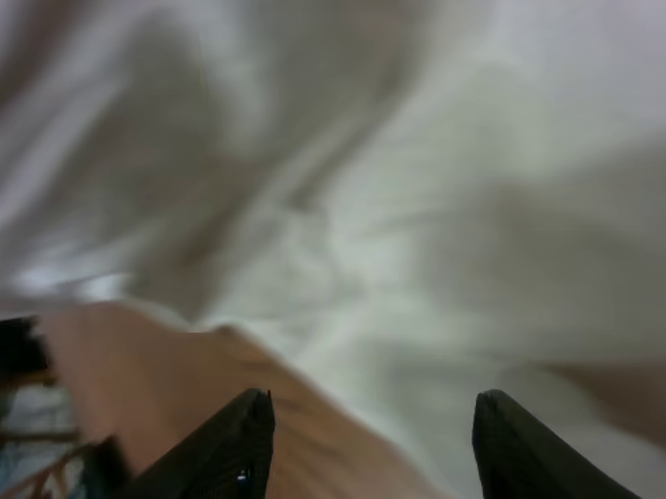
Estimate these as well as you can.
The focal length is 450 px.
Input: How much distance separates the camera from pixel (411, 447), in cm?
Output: 18.7 cm
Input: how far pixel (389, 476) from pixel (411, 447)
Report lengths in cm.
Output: 2.0 cm
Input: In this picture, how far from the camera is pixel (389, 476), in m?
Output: 0.196 m
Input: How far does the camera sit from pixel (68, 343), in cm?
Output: 47.8 cm
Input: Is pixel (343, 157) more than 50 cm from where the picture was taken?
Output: nope
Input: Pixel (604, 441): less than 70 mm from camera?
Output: nope
